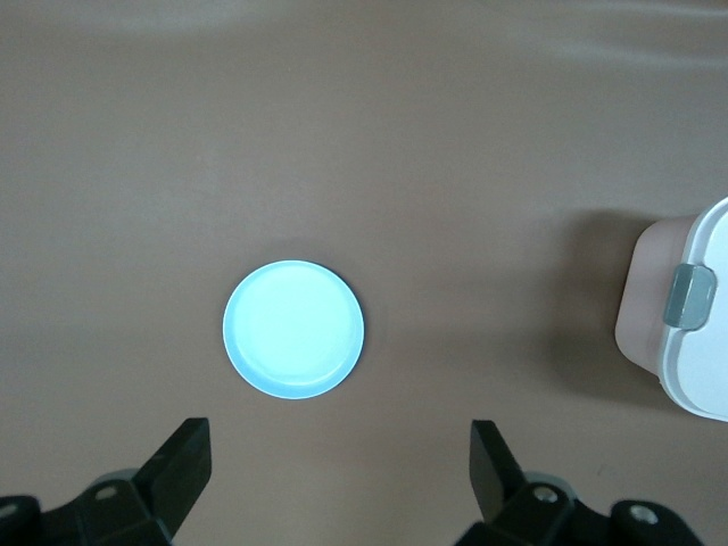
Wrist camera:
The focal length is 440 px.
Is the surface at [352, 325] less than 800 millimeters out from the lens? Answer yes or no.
yes
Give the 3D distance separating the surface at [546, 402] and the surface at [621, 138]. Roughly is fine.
The distance of the surface at [546, 402] from the surface at [621, 138] is about 368 millimeters.
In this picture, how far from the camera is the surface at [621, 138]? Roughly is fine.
Seen from the camera, the surface at [621, 138] lies at a depth of 577 millimeters.
